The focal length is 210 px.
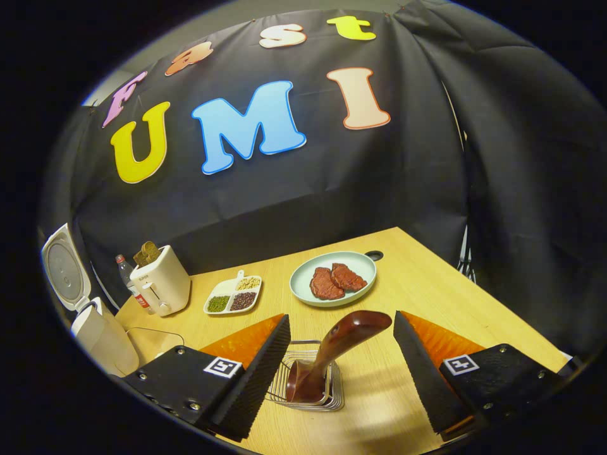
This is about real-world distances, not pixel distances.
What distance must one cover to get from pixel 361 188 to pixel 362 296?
1.248ft

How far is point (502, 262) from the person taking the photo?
1.350 feet

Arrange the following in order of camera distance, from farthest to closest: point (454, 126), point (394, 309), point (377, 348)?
point (454, 126) > point (394, 309) > point (377, 348)

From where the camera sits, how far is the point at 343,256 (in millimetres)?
496

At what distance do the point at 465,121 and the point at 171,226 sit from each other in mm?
1128

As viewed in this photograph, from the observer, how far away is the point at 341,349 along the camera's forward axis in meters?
0.108

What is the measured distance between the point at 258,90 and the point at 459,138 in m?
0.715

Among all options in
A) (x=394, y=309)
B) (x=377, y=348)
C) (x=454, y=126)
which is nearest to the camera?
(x=377, y=348)

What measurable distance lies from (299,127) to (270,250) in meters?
0.450

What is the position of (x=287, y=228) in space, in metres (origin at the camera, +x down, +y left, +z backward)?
(0.003, 0.051, -0.641)

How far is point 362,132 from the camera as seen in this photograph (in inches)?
21.71

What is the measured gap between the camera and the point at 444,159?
1.745 feet

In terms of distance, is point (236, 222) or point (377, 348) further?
point (236, 222)

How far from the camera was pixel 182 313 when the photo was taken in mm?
464

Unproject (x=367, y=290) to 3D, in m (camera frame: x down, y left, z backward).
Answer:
(0.134, -0.115, -0.351)

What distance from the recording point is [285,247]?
25.92 inches

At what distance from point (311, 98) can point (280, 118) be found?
0.403ft

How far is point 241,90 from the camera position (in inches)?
20.20

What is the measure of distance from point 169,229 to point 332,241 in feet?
2.011

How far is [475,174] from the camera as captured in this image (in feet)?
1.577

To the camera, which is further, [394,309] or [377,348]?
[394,309]

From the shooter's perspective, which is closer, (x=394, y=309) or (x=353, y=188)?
(x=394, y=309)

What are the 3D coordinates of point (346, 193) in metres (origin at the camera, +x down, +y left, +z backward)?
(-0.120, -0.128, -0.607)
